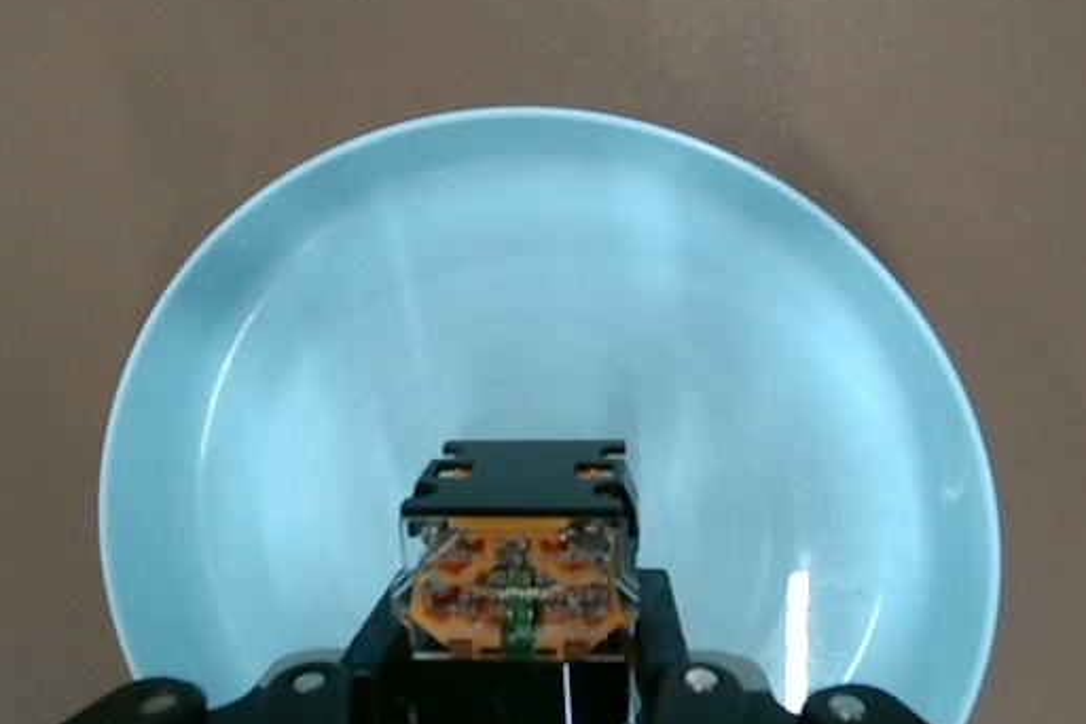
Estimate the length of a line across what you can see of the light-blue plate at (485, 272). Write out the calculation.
True size ≈ 17.4 cm
Edges: (118, 393), (979, 432)
Size in the image = sqrt((979 - 118)^2 + (432 - 393)^2) = 862 px
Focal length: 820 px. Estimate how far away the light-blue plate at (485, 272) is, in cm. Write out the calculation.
Depth = focal length * true size / size in the image = 820 * 17.4 / 862 = 16.6 cm
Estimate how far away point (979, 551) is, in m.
0.161
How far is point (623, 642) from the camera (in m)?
0.128
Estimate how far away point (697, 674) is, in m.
0.118
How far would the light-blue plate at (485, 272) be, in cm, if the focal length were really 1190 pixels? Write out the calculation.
Depth = focal length * true size / size in the image = 1190 * 17.4 / 862 = 24.0 cm
